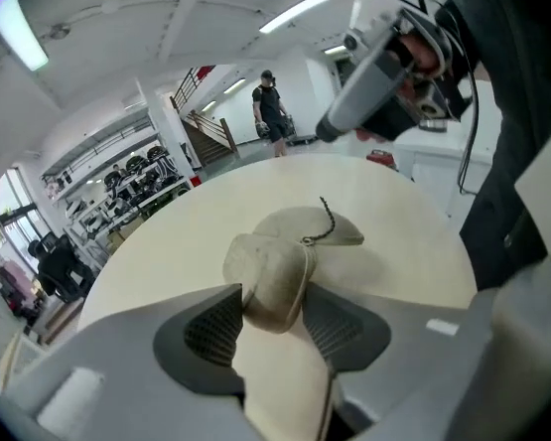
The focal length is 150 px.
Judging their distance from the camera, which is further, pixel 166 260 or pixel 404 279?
pixel 166 260

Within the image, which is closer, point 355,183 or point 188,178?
point 355,183

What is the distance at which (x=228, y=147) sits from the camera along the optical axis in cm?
517.2

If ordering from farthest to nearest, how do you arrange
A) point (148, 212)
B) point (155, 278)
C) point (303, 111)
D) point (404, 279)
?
point (303, 111) → point (148, 212) → point (155, 278) → point (404, 279)

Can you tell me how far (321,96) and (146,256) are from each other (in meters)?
5.11

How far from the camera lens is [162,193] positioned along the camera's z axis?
6.185 feet

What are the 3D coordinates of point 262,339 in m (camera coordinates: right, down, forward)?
(-0.013, 0.130, 0.140)

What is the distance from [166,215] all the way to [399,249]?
2.438ft

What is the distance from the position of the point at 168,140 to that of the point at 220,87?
4120 mm

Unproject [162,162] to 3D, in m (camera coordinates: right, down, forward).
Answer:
(-1.618, -0.814, 1.731)

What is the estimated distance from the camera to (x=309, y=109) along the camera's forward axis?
3.72 meters

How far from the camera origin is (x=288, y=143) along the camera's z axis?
4.39 metres

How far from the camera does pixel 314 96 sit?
3.39m

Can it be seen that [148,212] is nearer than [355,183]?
No

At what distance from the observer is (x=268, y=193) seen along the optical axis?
41.4 cm

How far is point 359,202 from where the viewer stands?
0.884 feet

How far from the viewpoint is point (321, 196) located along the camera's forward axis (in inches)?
12.81

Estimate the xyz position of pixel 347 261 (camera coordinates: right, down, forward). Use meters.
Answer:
(0.096, 0.056, 0.186)

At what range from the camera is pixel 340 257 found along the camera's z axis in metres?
0.19

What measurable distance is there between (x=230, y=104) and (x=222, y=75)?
1413 millimetres

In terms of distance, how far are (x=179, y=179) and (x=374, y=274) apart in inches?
104.31

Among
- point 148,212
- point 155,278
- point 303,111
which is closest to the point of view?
point 155,278

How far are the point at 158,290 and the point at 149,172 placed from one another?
252.5cm
